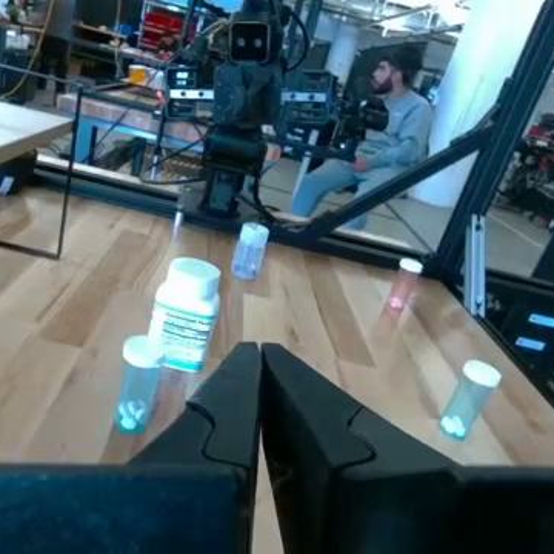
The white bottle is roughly five centimetres across.
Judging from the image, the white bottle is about nine centimetres long.
